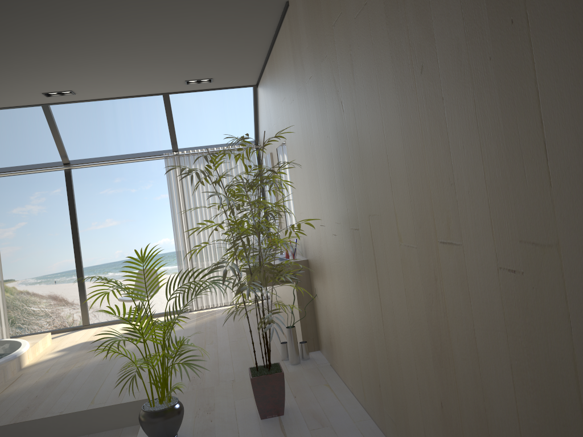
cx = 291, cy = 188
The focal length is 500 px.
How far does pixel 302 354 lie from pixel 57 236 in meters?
13.6

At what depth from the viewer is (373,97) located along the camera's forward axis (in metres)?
2.19

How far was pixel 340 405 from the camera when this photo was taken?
10.1 feet

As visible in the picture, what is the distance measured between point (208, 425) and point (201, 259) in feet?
11.9

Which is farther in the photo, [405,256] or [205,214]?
[205,214]

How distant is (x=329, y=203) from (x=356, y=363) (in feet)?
3.27

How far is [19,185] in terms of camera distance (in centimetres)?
1508

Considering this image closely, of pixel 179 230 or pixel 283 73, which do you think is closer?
pixel 283 73

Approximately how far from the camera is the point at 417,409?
7.04 ft

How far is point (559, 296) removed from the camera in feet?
3.78

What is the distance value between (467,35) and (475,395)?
3.64 ft

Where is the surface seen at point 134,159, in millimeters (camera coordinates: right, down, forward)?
(-2021, -376, 6470)

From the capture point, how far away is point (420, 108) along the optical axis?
5.74 feet

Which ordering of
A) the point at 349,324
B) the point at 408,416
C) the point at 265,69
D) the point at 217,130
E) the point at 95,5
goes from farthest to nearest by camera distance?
1. the point at 217,130
2. the point at 265,69
3. the point at 95,5
4. the point at 349,324
5. the point at 408,416

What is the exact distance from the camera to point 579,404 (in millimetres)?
1130

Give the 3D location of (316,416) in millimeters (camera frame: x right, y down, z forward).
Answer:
(147, 1353, 2990)

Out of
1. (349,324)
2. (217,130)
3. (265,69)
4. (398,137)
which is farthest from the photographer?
(217,130)

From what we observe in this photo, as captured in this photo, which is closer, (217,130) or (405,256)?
(405,256)

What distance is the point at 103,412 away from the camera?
3585 mm

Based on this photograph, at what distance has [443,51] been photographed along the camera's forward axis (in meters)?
1.54

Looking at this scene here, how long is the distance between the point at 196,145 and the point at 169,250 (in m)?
3.59

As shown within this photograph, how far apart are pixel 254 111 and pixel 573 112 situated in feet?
18.3

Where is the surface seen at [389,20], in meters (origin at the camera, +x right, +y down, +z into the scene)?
(0.37, -0.64, 1.92)
